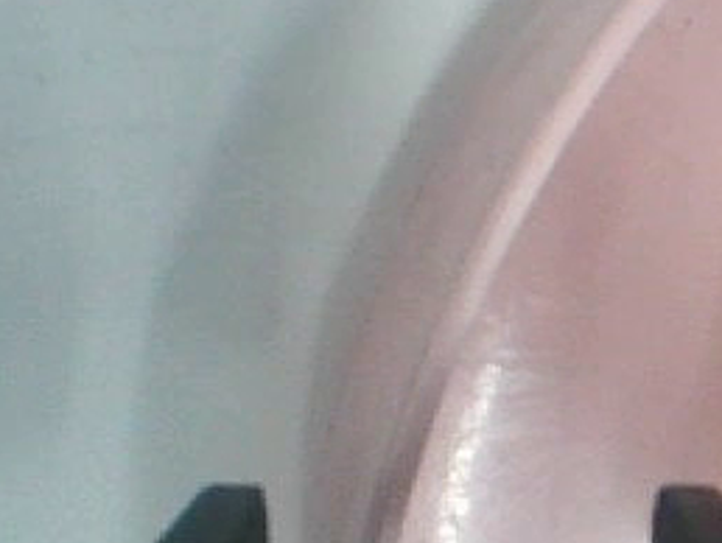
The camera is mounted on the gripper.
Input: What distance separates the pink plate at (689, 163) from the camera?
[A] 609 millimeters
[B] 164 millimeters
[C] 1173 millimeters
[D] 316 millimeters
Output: [B] 164 millimeters
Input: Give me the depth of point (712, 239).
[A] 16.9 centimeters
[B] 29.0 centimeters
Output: [A] 16.9 centimeters
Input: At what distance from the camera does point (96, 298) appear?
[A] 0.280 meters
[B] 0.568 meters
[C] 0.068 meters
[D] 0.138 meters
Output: [D] 0.138 meters
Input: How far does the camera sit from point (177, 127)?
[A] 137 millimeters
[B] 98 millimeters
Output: [A] 137 millimeters
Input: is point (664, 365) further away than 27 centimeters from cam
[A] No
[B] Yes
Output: [A] No
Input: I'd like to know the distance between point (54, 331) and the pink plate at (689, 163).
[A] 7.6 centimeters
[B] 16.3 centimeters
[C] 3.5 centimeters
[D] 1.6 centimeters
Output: [A] 7.6 centimeters
